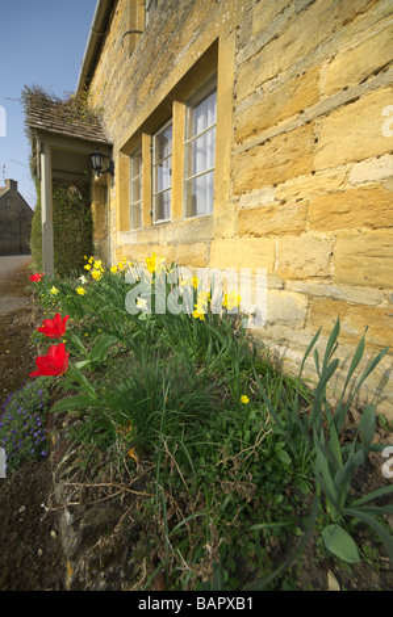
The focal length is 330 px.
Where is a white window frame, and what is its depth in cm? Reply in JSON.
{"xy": [192, 139], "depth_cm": 245.7}
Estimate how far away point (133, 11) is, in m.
3.26
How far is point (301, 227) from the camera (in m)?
1.48
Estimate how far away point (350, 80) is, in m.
1.26
